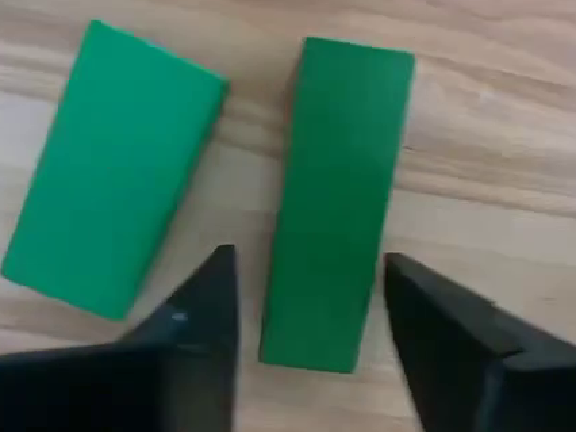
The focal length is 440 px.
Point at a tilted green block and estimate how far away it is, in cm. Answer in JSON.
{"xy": [110, 165], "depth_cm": 9.1}
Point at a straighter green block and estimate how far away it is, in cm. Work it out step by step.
Position in the image: (334, 201)
Opposite edges: (306, 368), (360, 45)
Apparent size = √((360 − 306)² + (368 − 45)²) = 327 px
True size ≈ 7.1 cm
Depth = focal length × true size / apparent size = 440 × 7.1 / 327 = 9.6 cm
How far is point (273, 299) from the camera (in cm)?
9.7
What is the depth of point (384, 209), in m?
0.094
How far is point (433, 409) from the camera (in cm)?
7.5
